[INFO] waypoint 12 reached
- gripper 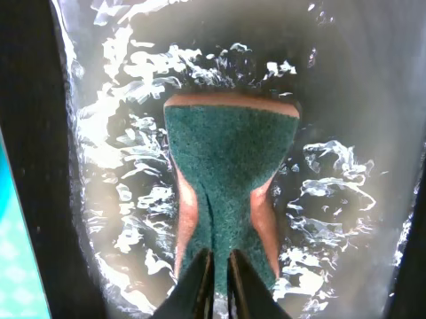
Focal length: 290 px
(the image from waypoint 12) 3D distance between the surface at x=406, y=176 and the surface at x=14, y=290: 0.236 meters.
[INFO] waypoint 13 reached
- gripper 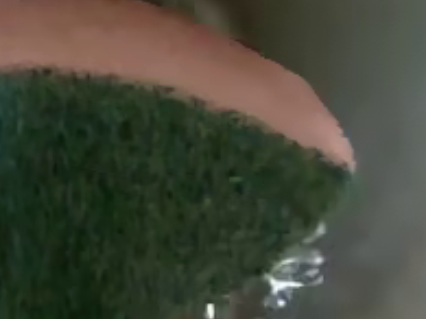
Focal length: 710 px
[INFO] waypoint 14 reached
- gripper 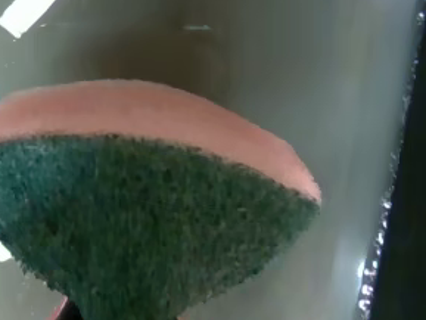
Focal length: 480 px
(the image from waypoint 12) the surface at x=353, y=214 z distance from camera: 0.149 meters.
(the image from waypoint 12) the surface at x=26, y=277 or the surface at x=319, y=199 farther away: The surface at x=26, y=277.
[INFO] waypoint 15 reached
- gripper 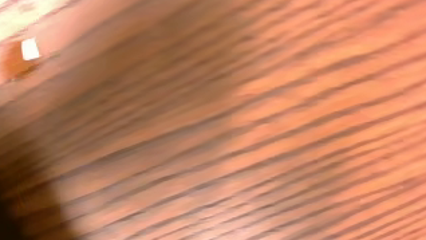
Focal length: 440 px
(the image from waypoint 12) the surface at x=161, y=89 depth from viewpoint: 0.134 meters.
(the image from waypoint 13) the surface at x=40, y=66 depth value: 0.066 meters.
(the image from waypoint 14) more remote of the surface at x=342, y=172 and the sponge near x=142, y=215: The surface at x=342, y=172.
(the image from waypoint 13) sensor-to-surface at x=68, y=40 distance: 0.070 meters.
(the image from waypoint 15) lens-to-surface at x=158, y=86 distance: 0.159 meters.
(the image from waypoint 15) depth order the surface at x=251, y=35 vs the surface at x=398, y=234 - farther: The surface at x=398, y=234.
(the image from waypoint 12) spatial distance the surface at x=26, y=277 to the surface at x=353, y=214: 0.195 meters.
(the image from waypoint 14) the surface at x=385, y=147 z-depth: 0.136 meters.
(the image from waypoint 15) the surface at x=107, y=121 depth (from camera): 0.158 meters.
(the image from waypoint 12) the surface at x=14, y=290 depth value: 0.182 meters.
